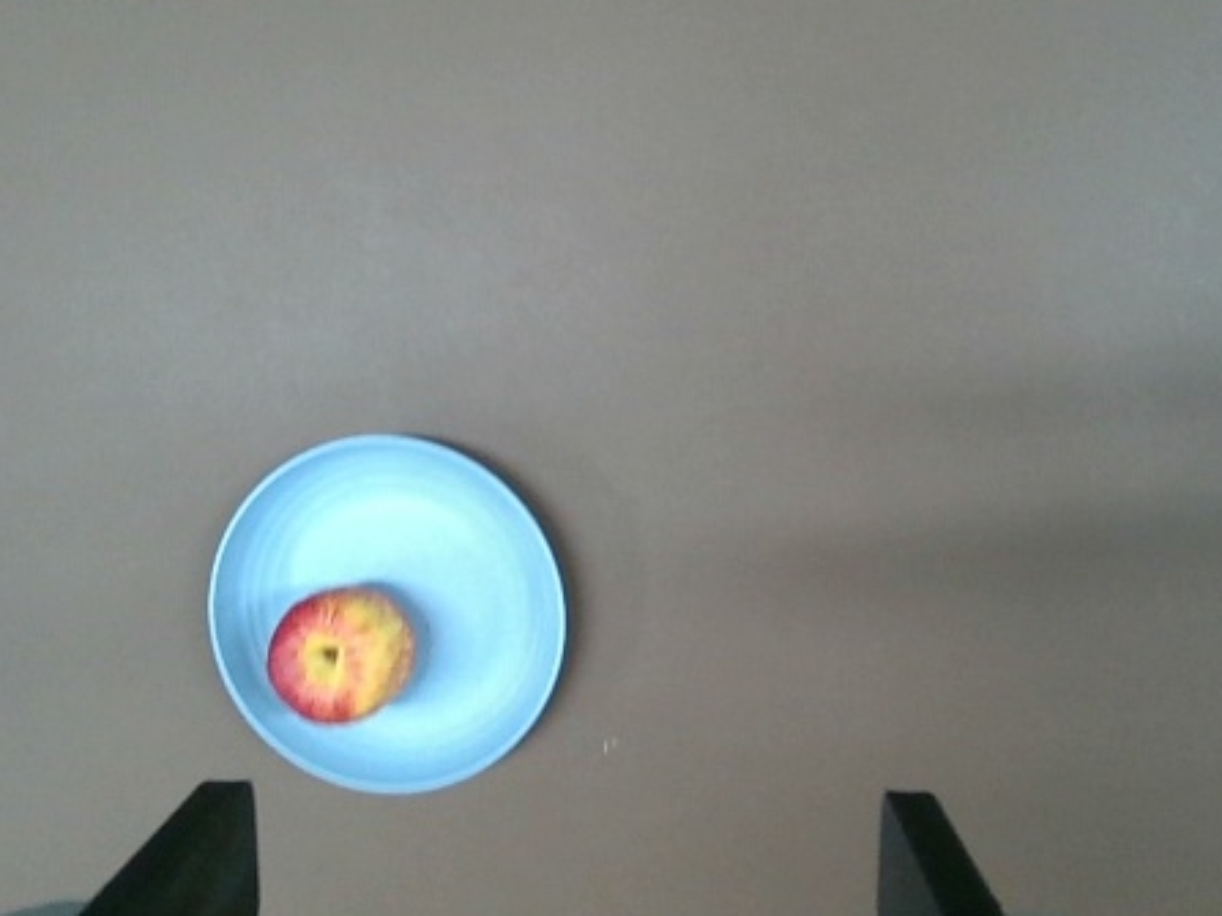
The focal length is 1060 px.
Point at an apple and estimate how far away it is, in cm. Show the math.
Location: (340, 660)
Opposite edges: (269, 654), (414, 654)
Size in pixels = 414 − 269 = 145 px
Actual size ≈ 7.4 cm
Distance = focal length × actual size ÷ size in pixels = 1060 × 7.4 ÷ 145 = 54.1 cm
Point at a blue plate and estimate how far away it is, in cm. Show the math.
Location: (400, 515)
Opposite edges: (209, 613), (564, 613)
Size in pixels = 564 − 209 = 355 px
Actual size ≈ 19.9 cm
Distance = focal length × actual size ÷ size in pixels = 1060 × 19.9 ÷ 355 = 59.4 cm
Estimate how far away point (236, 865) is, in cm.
14.4
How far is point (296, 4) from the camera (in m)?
0.574
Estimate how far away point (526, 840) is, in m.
0.610
